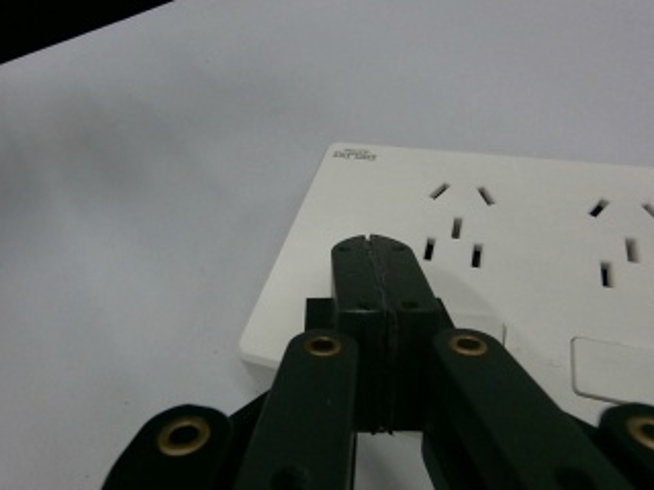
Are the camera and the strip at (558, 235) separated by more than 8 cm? yep
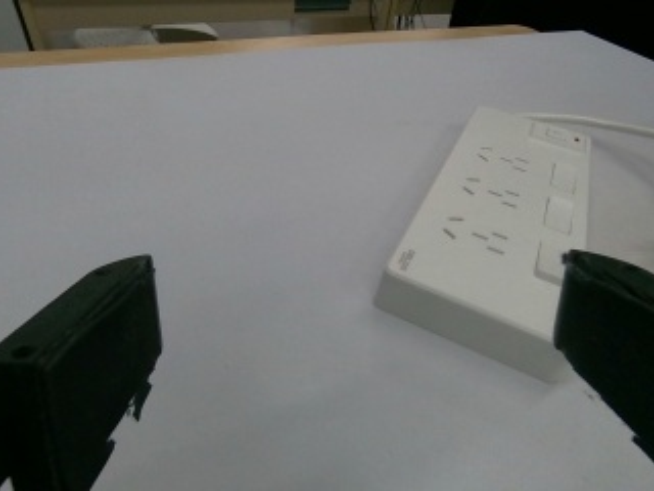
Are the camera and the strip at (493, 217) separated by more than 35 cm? nope
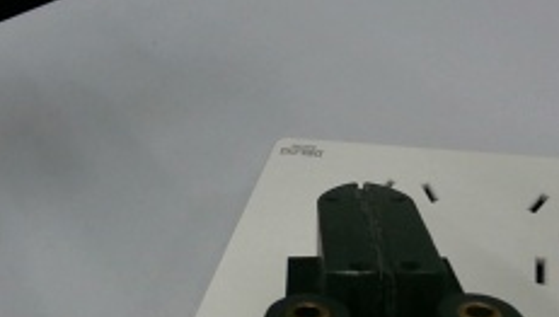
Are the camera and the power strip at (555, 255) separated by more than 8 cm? yep
